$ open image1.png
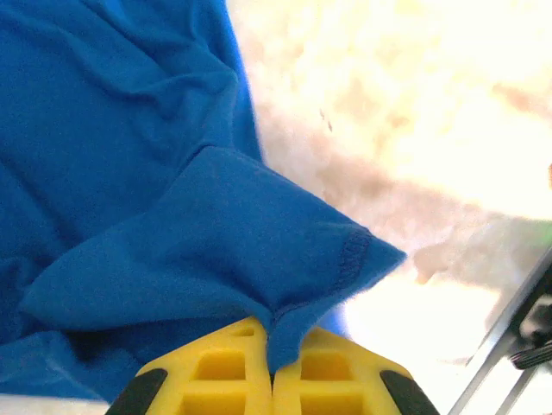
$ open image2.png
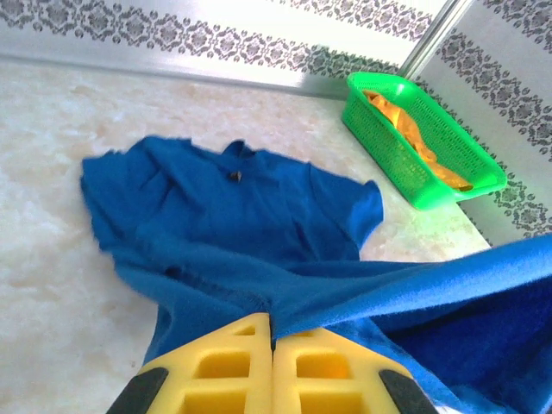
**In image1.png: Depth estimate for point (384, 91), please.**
Approx. 12.4 in.

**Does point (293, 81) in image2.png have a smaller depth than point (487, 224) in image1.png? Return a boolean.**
False

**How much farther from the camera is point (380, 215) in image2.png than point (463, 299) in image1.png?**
13.2 in.

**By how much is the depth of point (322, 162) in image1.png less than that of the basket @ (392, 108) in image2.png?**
15.2 in.

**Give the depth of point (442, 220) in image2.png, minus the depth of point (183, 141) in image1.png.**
17.5 in.

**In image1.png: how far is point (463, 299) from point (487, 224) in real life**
Approx. 2.8 in.

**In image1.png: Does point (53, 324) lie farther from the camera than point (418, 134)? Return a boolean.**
False

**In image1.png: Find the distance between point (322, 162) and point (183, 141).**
Approx. 4.6 in.

